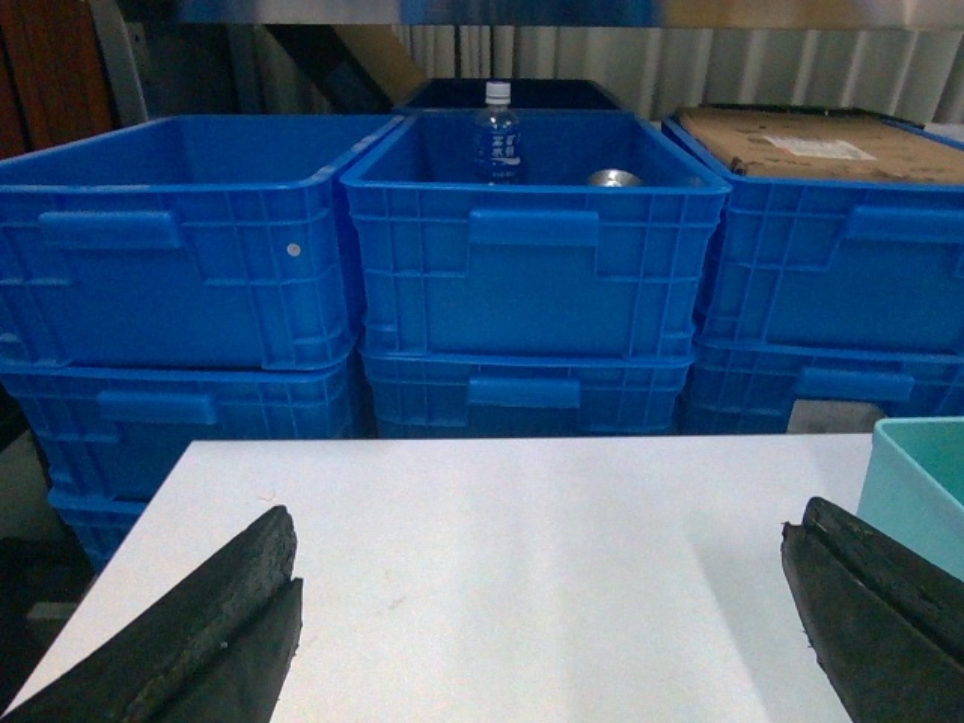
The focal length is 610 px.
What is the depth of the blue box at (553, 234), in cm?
50.5
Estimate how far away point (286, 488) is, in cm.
48.5
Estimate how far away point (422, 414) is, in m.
0.600
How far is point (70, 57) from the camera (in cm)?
76.2
